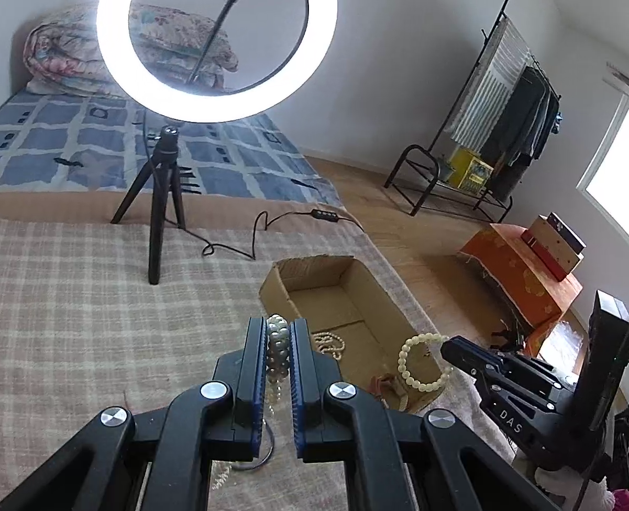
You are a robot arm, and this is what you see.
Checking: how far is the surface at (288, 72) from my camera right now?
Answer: The depth is 0.33 m.
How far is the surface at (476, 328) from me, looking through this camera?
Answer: 1.33 m or so.
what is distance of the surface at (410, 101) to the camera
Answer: Maybe 1.99 m.
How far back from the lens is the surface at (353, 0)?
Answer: Roughly 1.34 m.
